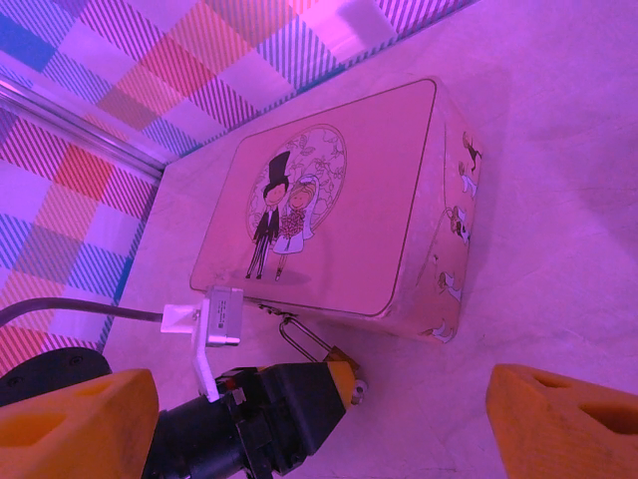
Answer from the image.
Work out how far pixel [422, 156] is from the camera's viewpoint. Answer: 25.2 cm
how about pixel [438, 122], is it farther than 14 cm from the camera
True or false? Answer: True
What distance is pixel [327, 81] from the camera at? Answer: 52.7 cm
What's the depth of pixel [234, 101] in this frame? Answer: 63.7 cm
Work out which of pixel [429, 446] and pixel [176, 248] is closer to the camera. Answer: Pixel [429, 446]
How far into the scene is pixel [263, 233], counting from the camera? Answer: 33.9 cm
